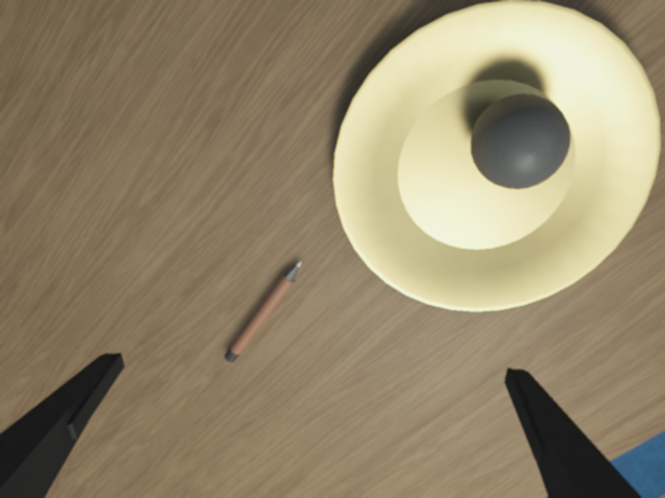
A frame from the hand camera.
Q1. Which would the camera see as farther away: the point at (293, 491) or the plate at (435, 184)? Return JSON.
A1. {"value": "point at (293, 491)"}

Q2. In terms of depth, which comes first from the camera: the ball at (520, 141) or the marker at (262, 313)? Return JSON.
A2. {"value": "ball"}

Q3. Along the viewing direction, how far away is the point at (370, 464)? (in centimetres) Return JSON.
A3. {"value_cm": 53.6}

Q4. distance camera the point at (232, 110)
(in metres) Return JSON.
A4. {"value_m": 0.375}

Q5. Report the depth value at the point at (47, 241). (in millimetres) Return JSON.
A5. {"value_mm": 438}

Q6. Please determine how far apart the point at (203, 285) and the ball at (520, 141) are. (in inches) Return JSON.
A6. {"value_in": 11.9}

